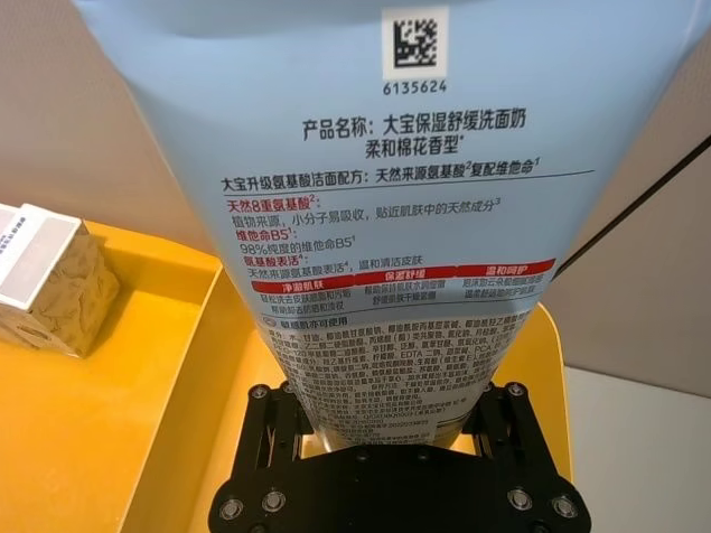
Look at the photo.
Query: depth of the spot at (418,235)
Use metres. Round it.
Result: The depth is 0.07 m.
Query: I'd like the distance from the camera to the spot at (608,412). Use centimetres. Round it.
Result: Close to 37 cm.
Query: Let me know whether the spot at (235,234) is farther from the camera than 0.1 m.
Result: No
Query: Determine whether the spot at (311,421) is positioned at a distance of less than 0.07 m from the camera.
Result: No
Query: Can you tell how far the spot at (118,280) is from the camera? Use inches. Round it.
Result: Roughly 13 in.
